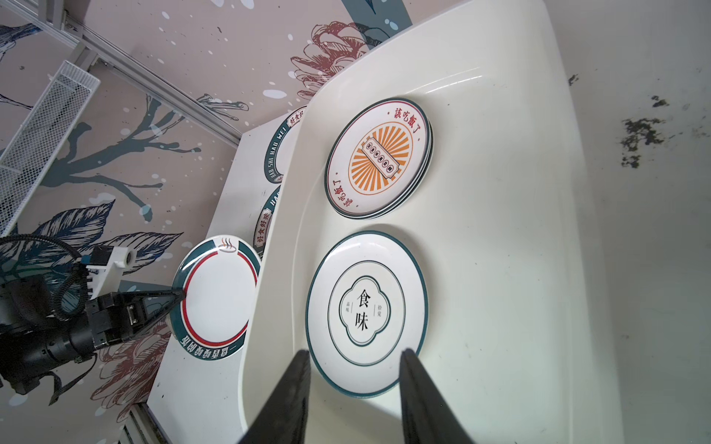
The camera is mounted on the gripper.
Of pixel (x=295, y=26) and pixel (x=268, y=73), pixel (x=295, y=26) is higher.
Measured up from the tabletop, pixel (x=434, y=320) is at 0.0 cm.
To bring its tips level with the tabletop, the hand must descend 19.4 cm.
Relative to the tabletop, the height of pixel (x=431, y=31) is 7.6 cm.
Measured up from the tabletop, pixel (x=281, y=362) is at 3.8 cm.
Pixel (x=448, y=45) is 5.6 cm above the tabletop.
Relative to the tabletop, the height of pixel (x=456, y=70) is 2.4 cm.
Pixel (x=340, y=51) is 4.9 cm above the tabletop.
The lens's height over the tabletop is 28.1 cm.
